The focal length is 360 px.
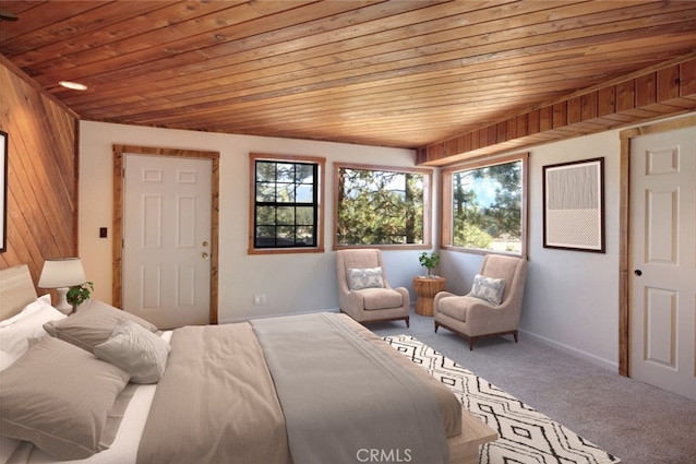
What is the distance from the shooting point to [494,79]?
2750 mm

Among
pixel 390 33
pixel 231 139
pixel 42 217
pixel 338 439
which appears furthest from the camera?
pixel 231 139

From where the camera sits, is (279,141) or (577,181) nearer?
(577,181)

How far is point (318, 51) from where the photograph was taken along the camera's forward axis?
7.52 feet

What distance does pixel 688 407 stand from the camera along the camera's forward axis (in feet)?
8.62

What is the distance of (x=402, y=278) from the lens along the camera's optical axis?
5413 millimetres

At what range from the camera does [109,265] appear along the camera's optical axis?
4.02m

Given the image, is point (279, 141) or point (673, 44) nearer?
point (673, 44)

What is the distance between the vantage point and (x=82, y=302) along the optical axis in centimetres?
305

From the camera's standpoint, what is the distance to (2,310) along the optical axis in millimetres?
2136

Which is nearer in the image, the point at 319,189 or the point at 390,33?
the point at 390,33

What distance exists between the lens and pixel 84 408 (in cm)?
136

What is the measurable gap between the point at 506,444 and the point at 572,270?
7.32 ft

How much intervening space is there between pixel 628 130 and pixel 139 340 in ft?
13.3

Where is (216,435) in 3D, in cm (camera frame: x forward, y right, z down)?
(137, -51, 78)

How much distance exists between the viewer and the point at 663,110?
2753mm

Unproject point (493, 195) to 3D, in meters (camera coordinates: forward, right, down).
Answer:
(4.78, 1.95, -0.48)

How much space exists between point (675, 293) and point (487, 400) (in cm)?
180

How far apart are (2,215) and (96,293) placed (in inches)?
73.0

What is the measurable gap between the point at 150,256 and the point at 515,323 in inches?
167

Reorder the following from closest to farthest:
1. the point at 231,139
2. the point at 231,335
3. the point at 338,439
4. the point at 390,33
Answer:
the point at 338,439 → the point at 390,33 → the point at 231,335 → the point at 231,139

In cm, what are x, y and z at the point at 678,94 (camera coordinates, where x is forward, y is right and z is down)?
(242, 224, -93)

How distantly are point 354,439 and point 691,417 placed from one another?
2.61 metres
